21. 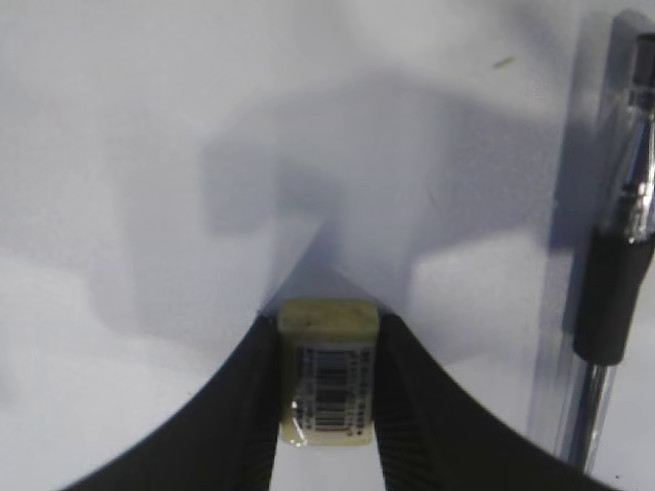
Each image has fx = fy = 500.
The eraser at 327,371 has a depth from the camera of 109 millimeters.
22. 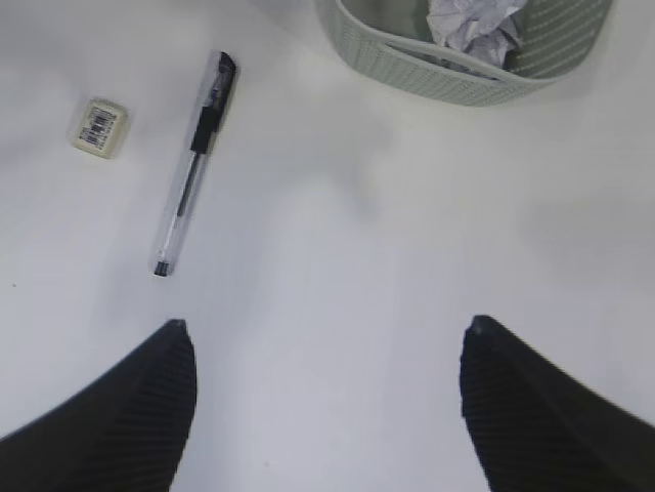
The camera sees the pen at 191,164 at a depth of 327 millimeters.
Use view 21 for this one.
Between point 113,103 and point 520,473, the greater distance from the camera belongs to point 113,103.
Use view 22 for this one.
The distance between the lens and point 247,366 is 325 millimeters.
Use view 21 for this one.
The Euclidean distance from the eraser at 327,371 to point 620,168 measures 71 millimeters.
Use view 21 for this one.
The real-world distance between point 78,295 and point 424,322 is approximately 80 millimeters.
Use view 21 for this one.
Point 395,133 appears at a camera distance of 100 millimeters.
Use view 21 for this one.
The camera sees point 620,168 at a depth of 98 millimeters.
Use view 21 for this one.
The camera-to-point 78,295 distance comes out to 116 millimeters.
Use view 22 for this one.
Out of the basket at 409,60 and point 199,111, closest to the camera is the basket at 409,60.
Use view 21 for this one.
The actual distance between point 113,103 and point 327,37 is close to 43 millimeters.
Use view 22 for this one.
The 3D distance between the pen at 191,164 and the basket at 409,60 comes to 153 millimeters.
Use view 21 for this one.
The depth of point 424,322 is 118 millimeters.
